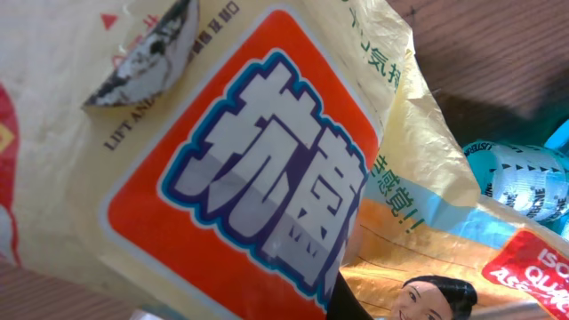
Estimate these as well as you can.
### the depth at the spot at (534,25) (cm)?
12.3 cm

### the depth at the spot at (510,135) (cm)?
14.0 cm

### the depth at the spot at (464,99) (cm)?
13.2 cm

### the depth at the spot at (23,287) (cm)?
14.7 cm

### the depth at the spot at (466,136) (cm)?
13.8 cm

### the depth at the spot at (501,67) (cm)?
12.8 cm

